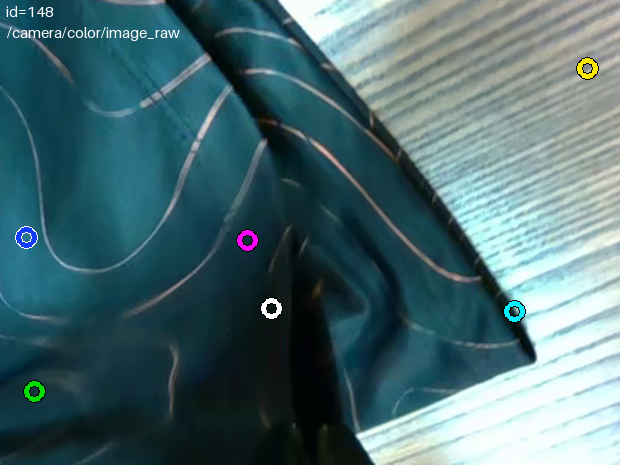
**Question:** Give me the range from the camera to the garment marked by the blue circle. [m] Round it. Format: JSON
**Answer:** {"result_m": 0.18}

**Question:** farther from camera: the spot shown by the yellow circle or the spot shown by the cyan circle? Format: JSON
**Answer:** {"result": "spot shown by the cyan circle"}

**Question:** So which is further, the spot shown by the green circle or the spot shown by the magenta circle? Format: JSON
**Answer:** {"result": "spot shown by the green circle"}

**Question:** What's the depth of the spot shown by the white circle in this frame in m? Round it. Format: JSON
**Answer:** {"result_m": 0.19}

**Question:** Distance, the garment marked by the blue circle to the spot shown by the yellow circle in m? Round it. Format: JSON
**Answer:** {"result_m": 0.18}

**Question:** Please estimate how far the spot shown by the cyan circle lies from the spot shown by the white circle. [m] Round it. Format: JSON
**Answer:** {"result_m": 0.08}

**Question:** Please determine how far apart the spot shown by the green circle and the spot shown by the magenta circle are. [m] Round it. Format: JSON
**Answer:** {"result_m": 0.11}

